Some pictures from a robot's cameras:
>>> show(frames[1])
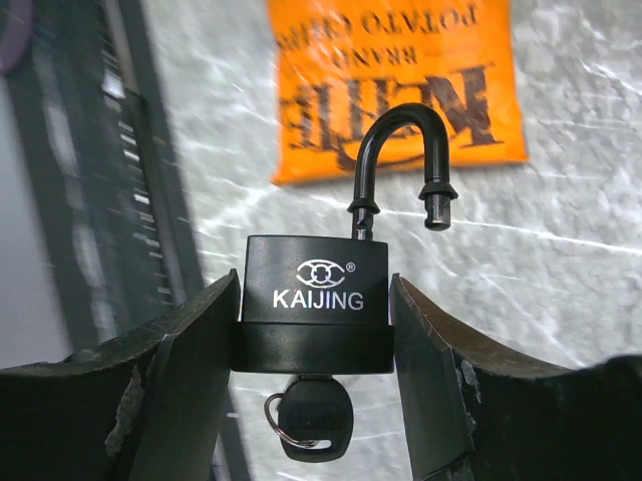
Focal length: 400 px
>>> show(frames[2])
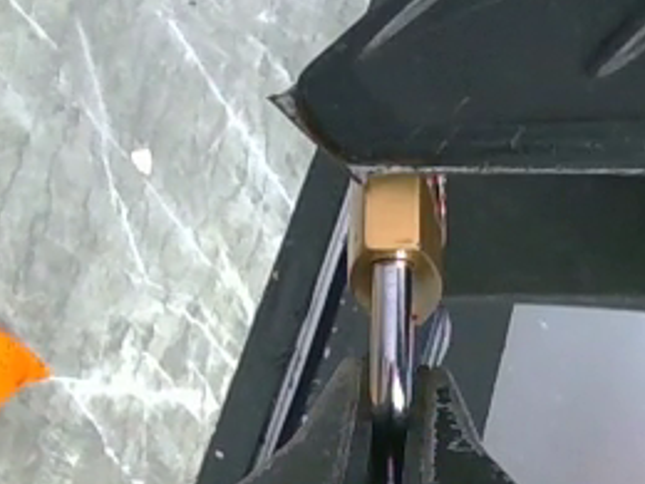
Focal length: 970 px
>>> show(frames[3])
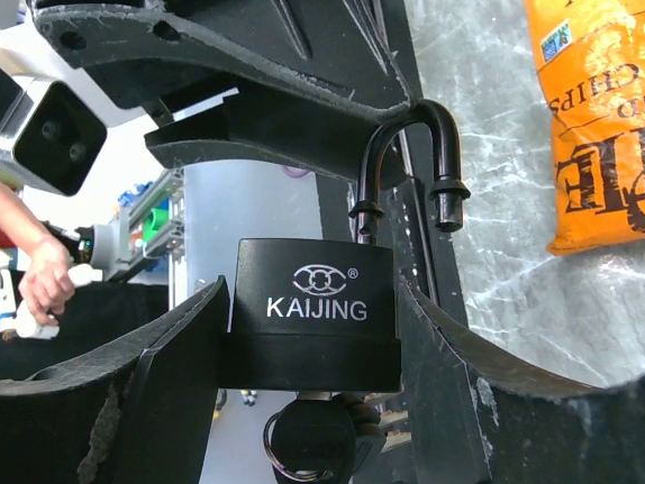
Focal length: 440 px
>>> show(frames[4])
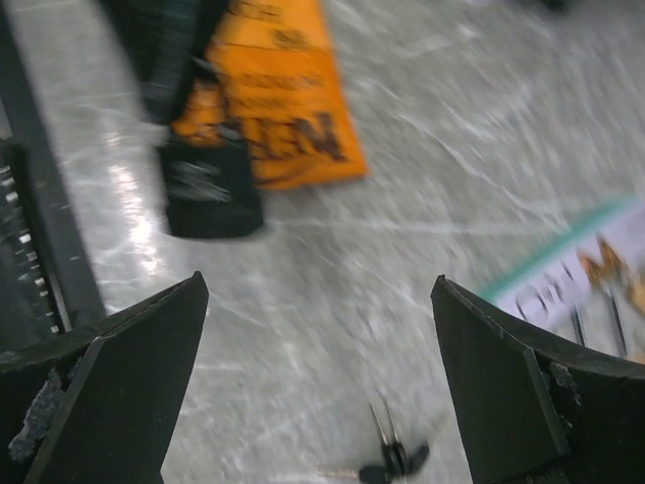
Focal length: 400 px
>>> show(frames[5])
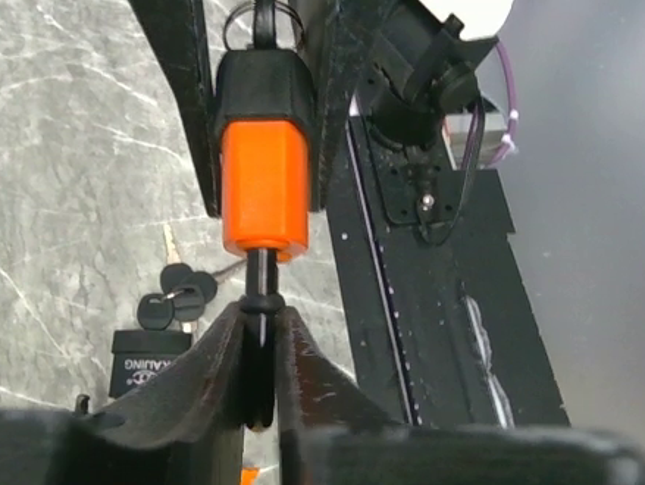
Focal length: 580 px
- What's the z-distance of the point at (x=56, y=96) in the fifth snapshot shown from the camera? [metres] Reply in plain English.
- From the lens, the point at (x=56, y=96) in the fifth snapshot shown is about 0.506 m away.
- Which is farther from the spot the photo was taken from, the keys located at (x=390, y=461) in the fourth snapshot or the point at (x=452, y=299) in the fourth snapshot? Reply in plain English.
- Between the keys located at (x=390, y=461) in the fourth snapshot and the point at (x=452, y=299) in the fourth snapshot, the one lying at greater depth is the keys located at (x=390, y=461) in the fourth snapshot.
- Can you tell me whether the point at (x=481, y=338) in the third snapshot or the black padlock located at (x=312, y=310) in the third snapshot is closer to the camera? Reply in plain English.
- Between the point at (x=481, y=338) in the third snapshot and the black padlock located at (x=312, y=310) in the third snapshot, the one closer to the camera is the point at (x=481, y=338) in the third snapshot.
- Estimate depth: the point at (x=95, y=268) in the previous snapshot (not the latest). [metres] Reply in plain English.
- The scene depth at the point at (x=95, y=268) in the previous snapshot (not the latest) is 0.340 m.
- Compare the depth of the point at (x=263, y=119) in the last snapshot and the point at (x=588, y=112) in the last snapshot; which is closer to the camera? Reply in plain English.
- Comparing how far the point at (x=263, y=119) in the last snapshot and the point at (x=588, y=112) in the last snapshot are from the camera, the nearer is the point at (x=263, y=119) in the last snapshot.
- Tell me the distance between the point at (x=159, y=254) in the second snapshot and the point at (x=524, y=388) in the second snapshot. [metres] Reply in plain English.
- Measured in 3D, the distance from the point at (x=159, y=254) in the second snapshot to the point at (x=524, y=388) in the second snapshot is 0.235 m.
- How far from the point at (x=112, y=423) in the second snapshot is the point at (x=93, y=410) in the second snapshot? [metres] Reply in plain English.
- Taking depth into account, the point at (x=93, y=410) in the second snapshot and the point at (x=112, y=423) in the second snapshot are 0.009 m apart.
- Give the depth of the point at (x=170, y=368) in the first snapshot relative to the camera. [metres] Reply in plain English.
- From the look of it, the point at (x=170, y=368) in the first snapshot is 0.081 m from the camera.
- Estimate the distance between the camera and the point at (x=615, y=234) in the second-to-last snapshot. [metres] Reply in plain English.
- In camera coordinates, the point at (x=615, y=234) in the second-to-last snapshot has a depth of 0.349 m.
